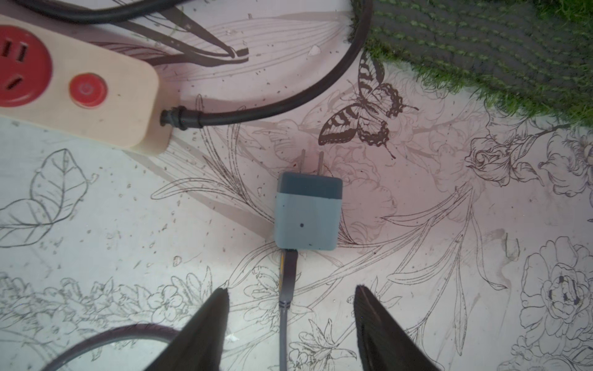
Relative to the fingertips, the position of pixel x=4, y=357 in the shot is lower.
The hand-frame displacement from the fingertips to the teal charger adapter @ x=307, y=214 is 0.9 centimetres to the right, 1.3 centimetres up and 4.6 centimetres forward.
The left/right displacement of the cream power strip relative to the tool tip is 11.1 centimetres to the left.
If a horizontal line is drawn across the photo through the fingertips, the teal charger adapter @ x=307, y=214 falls above it.
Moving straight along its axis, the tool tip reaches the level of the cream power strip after 5.0 centimetres.
